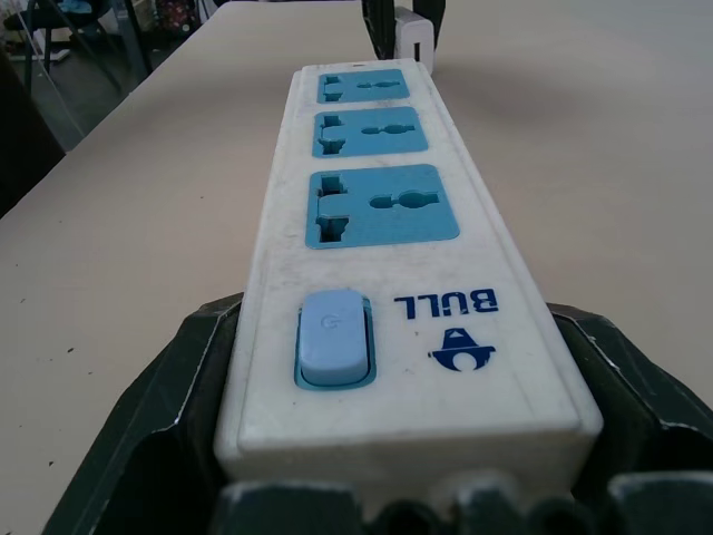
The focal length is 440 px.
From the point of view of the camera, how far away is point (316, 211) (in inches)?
3.86

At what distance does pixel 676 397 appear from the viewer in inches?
2.36

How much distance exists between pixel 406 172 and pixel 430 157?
0.010 metres

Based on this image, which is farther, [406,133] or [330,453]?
[406,133]

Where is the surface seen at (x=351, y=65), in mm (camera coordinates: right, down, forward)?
(0, -79, 171)

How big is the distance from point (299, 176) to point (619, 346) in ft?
0.258

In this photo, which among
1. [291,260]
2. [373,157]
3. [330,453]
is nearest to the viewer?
[330,453]

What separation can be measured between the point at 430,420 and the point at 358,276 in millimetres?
29

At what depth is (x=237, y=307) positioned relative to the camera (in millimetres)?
82

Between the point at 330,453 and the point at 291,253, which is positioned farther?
the point at 291,253

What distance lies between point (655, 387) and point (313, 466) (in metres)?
0.049

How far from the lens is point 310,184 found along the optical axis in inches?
4.25

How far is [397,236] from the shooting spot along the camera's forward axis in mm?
89

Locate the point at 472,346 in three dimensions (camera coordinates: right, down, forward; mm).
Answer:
(19, 12, 68)

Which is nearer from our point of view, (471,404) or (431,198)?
(471,404)

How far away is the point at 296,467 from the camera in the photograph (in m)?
0.061

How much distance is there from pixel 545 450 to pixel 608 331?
24mm

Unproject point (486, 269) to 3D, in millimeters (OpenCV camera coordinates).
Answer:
(25, 0, 80)

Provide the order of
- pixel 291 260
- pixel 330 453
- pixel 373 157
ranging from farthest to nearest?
1. pixel 373 157
2. pixel 291 260
3. pixel 330 453

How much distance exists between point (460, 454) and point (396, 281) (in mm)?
30

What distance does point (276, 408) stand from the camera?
2.46 inches

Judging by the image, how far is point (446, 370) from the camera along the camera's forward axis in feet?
0.214

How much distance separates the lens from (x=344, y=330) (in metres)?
0.068
